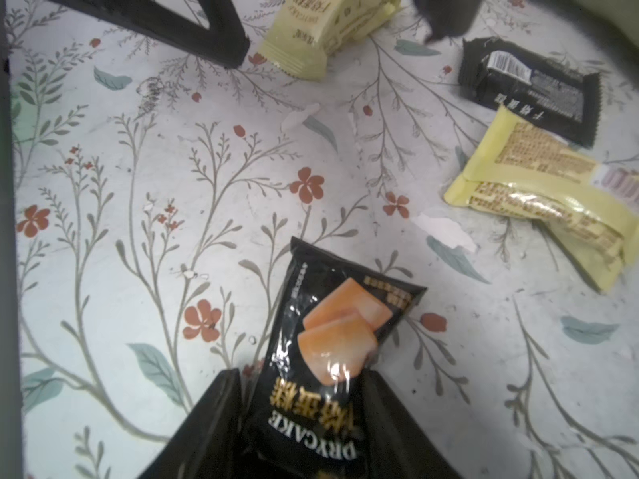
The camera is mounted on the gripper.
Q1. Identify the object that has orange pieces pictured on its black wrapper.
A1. It is a packaged snack labelled "DRYCAKE".

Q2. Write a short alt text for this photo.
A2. A gripper reaches over wrapped snacks in black and yellow packets on a floral-patterned surface.

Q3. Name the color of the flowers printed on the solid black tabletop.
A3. The surface isn't solid black; it is whitish, and the flowers printed on it are reddish-orange.

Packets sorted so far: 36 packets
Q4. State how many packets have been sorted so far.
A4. 36 packets

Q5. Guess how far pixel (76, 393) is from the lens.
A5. 0.092 m

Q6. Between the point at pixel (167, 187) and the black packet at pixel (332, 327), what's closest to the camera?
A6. the black packet

